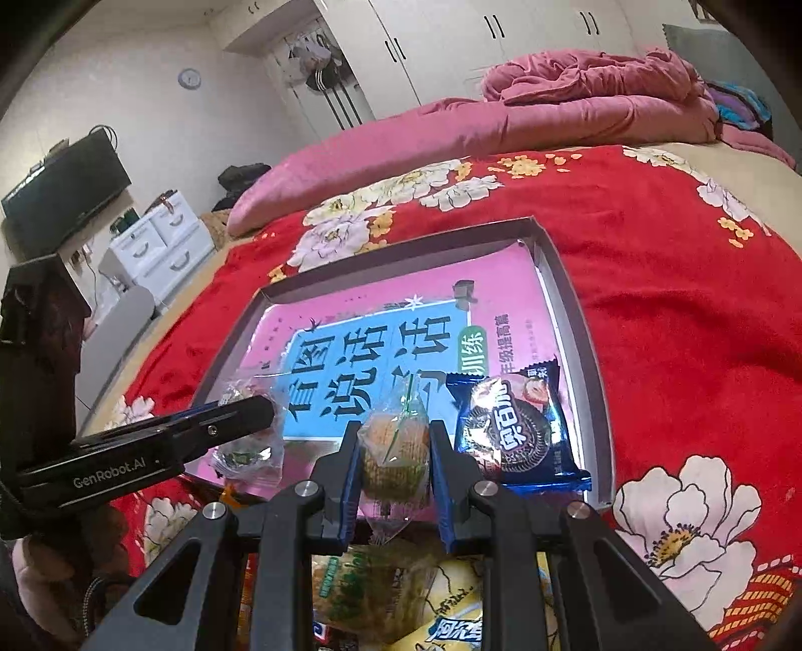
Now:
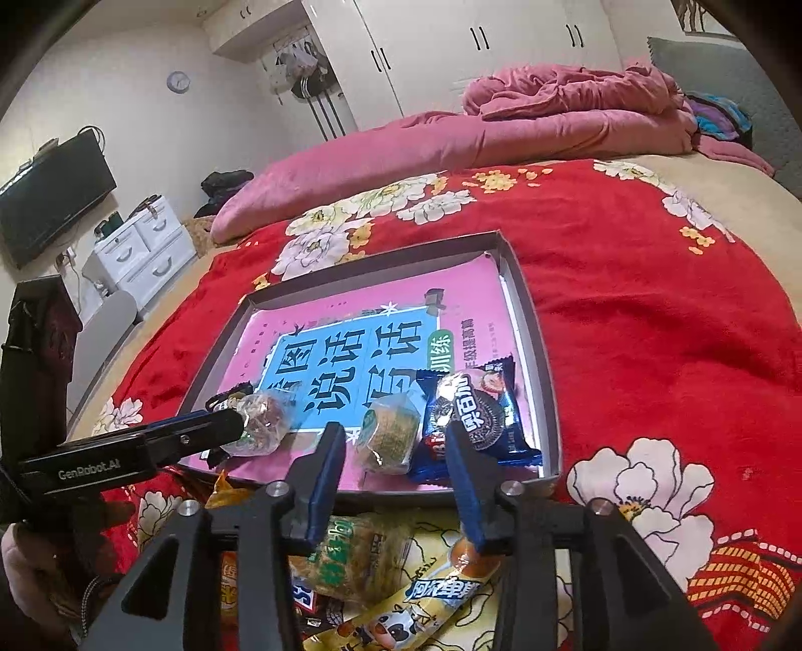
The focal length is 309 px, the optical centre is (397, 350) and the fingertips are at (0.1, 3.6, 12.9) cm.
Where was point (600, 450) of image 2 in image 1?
[650, 470]
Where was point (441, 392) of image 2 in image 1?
[477, 401]
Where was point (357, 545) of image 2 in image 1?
[375, 579]
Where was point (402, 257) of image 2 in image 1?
[426, 245]
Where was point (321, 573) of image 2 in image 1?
[334, 608]
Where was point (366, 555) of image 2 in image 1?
[385, 590]
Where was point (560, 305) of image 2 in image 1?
[602, 300]
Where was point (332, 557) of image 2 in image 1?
[346, 592]
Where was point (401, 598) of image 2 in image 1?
[424, 636]
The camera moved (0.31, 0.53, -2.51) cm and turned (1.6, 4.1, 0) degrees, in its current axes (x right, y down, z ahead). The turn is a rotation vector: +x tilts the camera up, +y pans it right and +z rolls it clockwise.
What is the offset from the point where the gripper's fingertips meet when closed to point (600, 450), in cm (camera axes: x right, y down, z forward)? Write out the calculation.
Same point in image 1: (650, 470)
Lens distortion: too large to triangulate
Depth: about 13.1 cm
Right of the camera: about 10.7 cm
Down from the camera: about 5.3 cm
Offset = (right, down, depth) - fingertips = (10.7, 5.3, 13.1) - (0.1, 3.6, 12.9) = (10.6, 1.7, 0.2) cm
Between the fingers? no
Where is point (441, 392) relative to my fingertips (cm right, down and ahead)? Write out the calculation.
Same point in image 1: (477, 401)
Lens distortion: too large to triangulate
Depth: about 16.9 cm
Right of the camera = (x - centre x) * depth / focal length = (441 - 397) * 16.9 / 309 = 2.4 cm
Down from the camera = (y - centre y) * depth / focal length = (392 - 350) * 16.9 / 309 = 2.3 cm
Offset = (right, down, depth) - fingertips = (2.4, 2.3, 16.9) - (0.1, 3.6, 12.9) = (2.3, -1.3, 4.0) cm
Between the fingers? no
